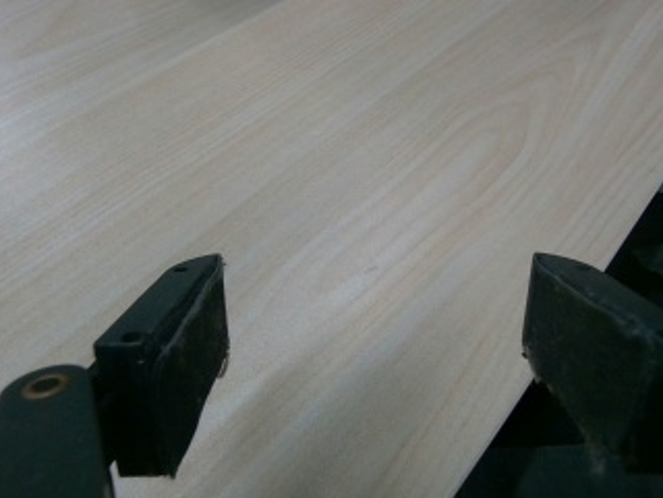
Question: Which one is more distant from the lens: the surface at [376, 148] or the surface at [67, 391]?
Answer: the surface at [376, 148]

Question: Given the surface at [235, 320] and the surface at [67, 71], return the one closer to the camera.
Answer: the surface at [235, 320]

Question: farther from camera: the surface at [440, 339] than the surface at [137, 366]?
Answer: yes

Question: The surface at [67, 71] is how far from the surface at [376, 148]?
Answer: about 14.1 centimetres

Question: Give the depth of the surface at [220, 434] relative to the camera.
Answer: about 12.3 centimetres

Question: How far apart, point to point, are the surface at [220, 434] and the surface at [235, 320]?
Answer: about 3.3 centimetres

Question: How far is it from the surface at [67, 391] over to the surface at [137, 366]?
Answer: about 1.0 centimetres

